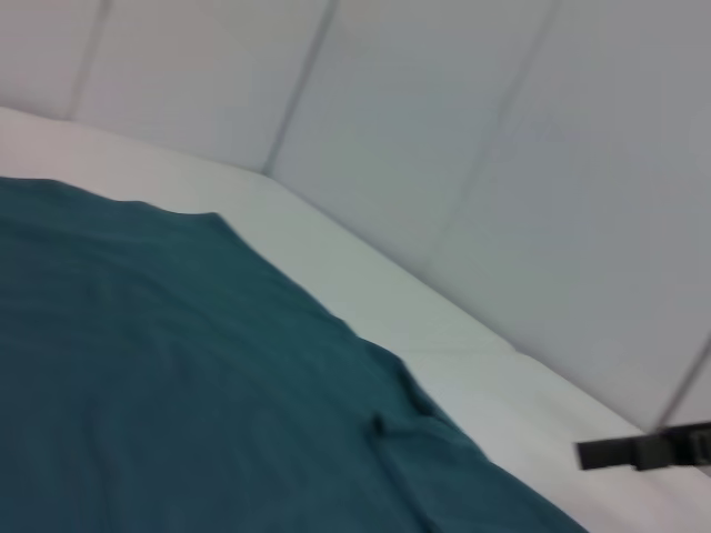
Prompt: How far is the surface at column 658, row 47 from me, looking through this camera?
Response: around 87.4 centimeters

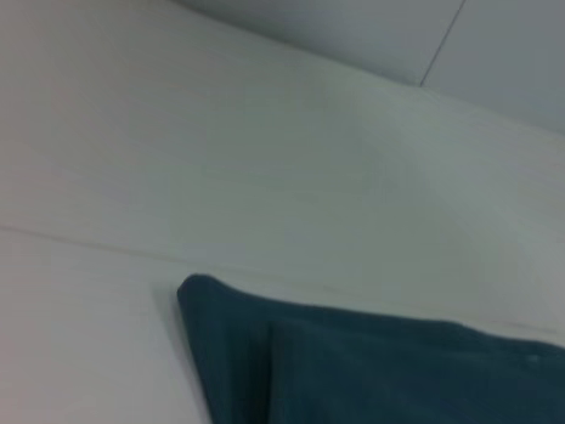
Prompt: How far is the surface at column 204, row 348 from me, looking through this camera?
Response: around 33.3 centimeters

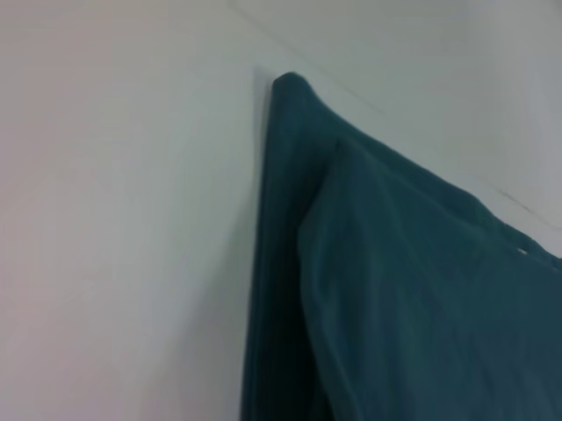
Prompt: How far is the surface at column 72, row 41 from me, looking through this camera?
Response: around 23.4 centimeters

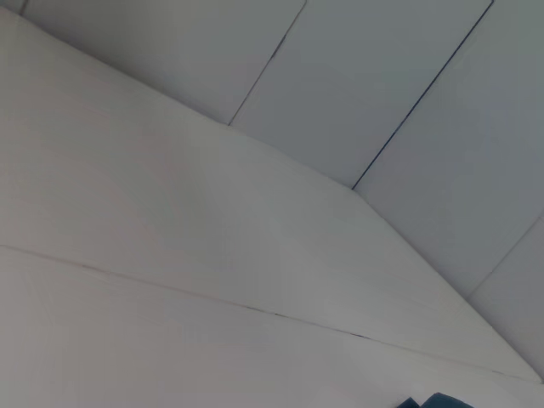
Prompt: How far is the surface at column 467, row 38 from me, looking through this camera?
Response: around 115.3 centimeters

